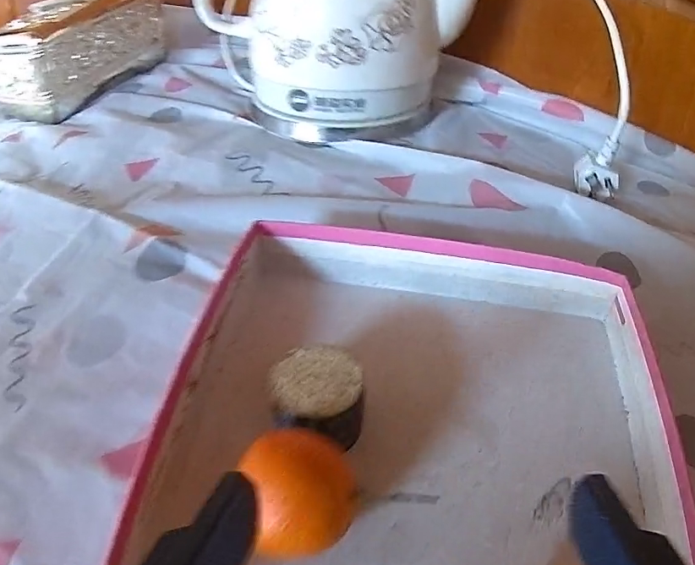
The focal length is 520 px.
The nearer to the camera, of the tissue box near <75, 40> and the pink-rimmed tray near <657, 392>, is the pink-rimmed tray.
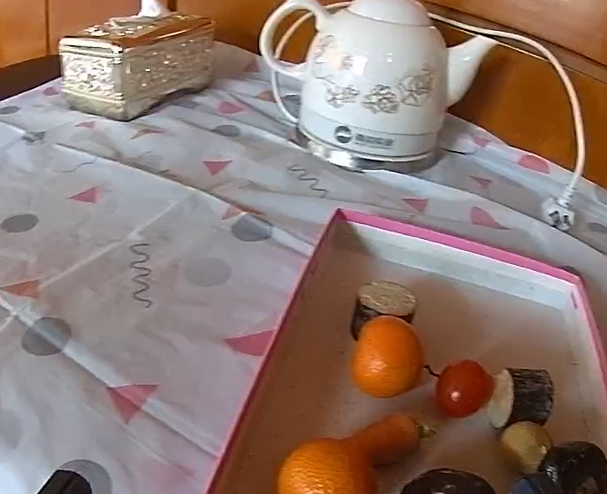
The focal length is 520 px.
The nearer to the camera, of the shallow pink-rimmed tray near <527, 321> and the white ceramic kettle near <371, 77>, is the shallow pink-rimmed tray.
